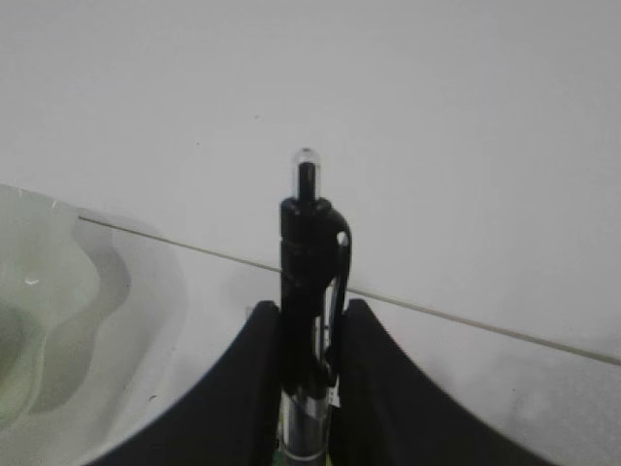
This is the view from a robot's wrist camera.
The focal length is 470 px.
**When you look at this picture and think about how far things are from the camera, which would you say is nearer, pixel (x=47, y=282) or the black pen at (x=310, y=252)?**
the black pen at (x=310, y=252)

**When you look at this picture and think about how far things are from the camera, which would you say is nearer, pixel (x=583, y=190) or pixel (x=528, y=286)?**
pixel (x=528, y=286)

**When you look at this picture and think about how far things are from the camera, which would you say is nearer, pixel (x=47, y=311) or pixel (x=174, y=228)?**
pixel (x=47, y=311)

